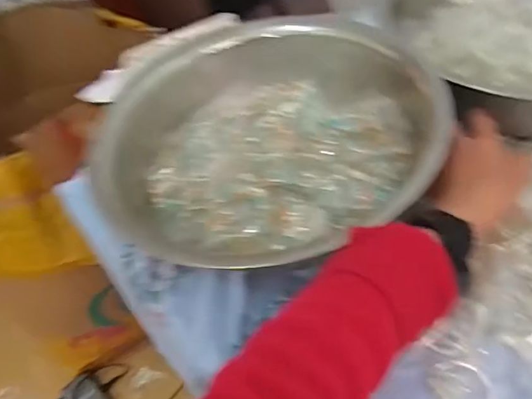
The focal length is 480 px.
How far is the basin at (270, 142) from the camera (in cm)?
50.1
